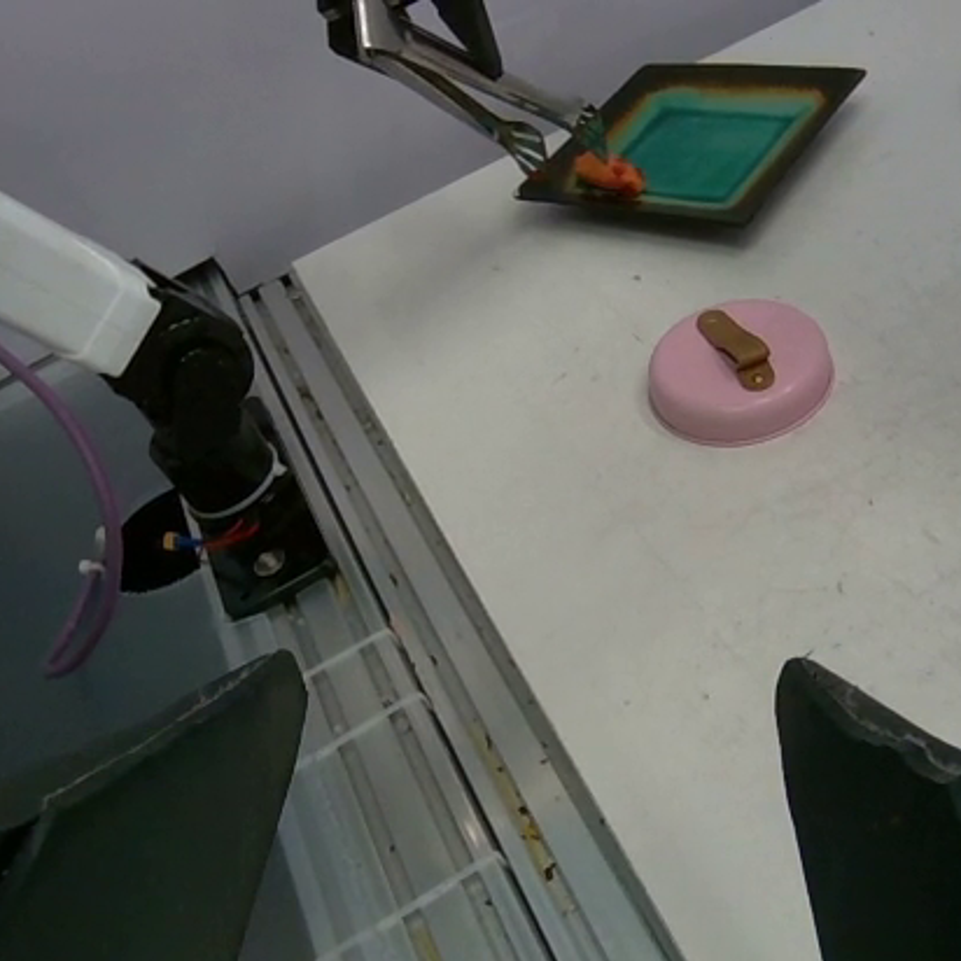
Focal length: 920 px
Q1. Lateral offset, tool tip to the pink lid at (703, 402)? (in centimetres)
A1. 7.6 right

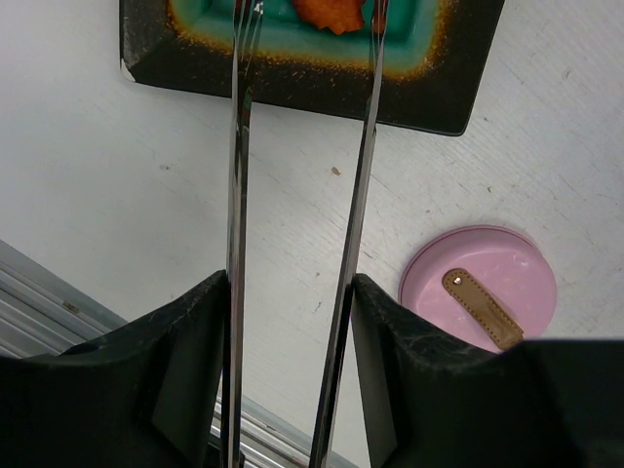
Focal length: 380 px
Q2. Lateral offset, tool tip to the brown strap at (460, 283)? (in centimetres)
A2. 11.2 right

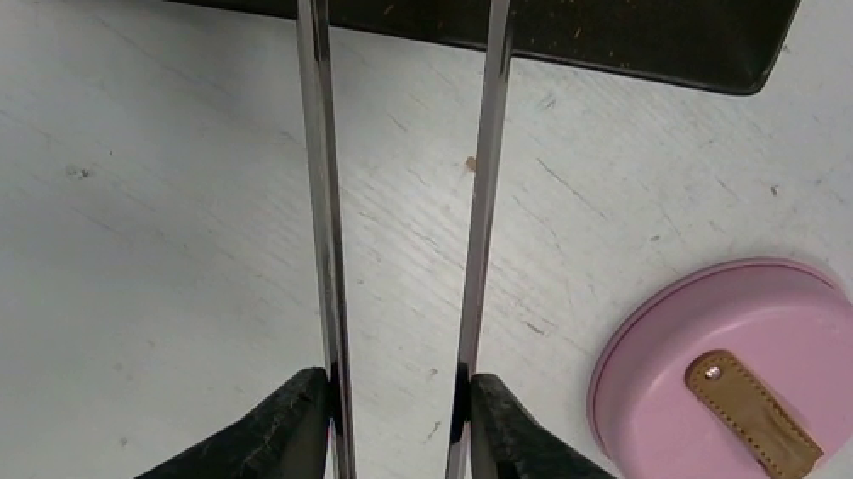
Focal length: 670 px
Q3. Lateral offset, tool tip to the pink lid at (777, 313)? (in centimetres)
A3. 12.7 right

